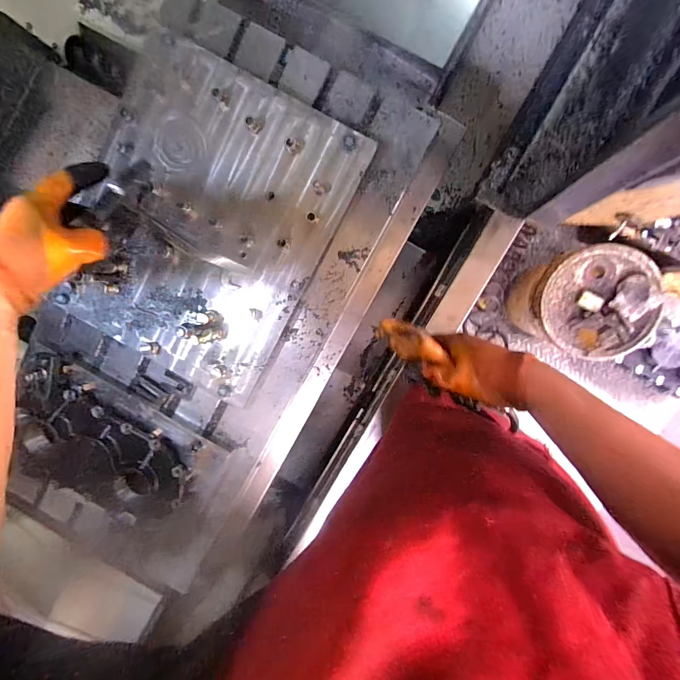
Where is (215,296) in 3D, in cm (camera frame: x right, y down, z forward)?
(-25.8, -9.0, 74.1)

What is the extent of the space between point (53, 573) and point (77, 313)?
97.4 cm

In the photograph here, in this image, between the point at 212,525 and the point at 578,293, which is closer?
the point at 212,525

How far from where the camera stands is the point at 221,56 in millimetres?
702

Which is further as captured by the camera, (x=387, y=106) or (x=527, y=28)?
(x=527, y=28)

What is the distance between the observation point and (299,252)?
72.1 centimetres

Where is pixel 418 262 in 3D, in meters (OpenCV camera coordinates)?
(0.232, -0.230, 1.062)

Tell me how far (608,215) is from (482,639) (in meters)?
0.895

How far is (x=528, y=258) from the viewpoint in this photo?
1310 mm

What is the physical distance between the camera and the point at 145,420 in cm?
78.8

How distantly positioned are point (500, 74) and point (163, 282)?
113.8 cm

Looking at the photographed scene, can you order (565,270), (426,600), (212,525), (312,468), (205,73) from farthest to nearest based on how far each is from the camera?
1. (312,468)
2. (565,270)
3. (212,525)
4. (205,73)
5. (426,600)

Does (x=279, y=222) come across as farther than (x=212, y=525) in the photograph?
No

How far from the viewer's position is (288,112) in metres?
0.685

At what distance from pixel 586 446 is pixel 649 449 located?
0.160 ft

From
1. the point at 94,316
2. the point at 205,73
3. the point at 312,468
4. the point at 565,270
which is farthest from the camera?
the point at 312,468

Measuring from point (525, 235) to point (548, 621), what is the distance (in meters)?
1.324

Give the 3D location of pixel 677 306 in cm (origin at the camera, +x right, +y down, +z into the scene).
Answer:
(118.2, -11.7, 125.3)

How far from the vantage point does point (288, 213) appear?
0.703 meters

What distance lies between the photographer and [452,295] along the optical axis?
80.9 centimetres

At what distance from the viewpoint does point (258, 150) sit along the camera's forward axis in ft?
2.282

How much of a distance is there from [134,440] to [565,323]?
44.44 inches

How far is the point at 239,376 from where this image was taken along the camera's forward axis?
2.487ft
